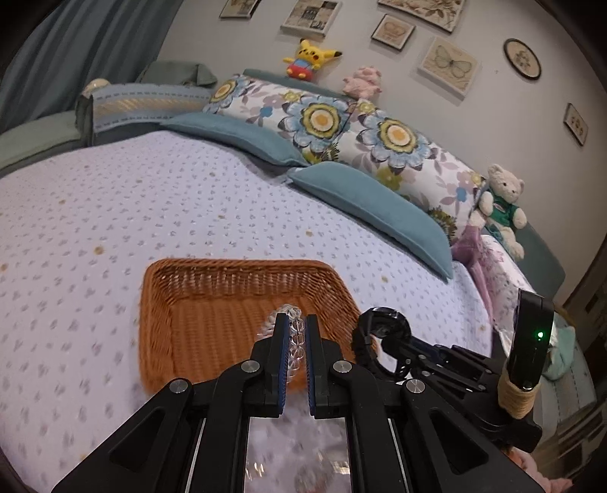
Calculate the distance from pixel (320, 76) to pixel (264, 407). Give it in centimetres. 142.5 cm
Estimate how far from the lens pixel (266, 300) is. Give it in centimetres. 36.2 cm
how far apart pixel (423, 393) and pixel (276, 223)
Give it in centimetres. 54.9 cm
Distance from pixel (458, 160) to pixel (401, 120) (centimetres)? 36.9 cm
